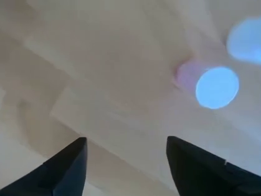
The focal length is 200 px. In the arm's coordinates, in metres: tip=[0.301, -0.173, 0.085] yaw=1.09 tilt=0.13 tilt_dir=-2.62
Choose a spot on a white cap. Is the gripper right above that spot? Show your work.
White cap: pixel (217, 87)
Spot straight below the gripper: (130, 101)
Offset right in the picture ≈ 0.055 m
Offset up in the picture ≈ 0.026 m
Picture right, in the arm's axes = (cos(yaw), sin(yaw)) = (cos(1.09), sin(1.09)) = (0.462, 0.887)
Picture up, in the arm's axes = (-sin(yaw), cos(yaw)) = (-0.887, 0.462)
Move = offset right × picture right + offset up × picture up = 0.055 × (0.462, 0.887) + 0.026 × (-0.887, 0.462) = (0.002, 0.061) m
New position = tip + move = (0.301, -0.173) + (0.002, 0.061) = (0.303, -0.112) m
Length of the move = √(0.002² + 0.061²) = 0.061 m
Lined up (within 0.02 m)? 0.061 ≥ 0.02, so no
